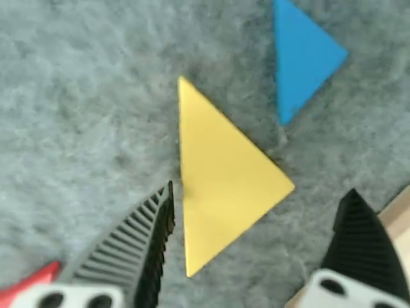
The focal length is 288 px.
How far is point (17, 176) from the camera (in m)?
0.126
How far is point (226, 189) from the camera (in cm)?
13.3
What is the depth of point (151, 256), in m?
0.090
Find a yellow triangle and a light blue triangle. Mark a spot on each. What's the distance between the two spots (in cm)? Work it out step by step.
Yellow triangle: at (221, 180), depth ≈ 13.1 cm
Light blue triangle: at (301, 54), depth ≈ 11.1 cm
Offset across the image ≈ 5.8 cm
Depth offset = 13.1 - 11.1 = 2.0 cm
Distance = √(offset across the image² + depth offset²) = √(5.8² + 2.0²) = 6.1 cm
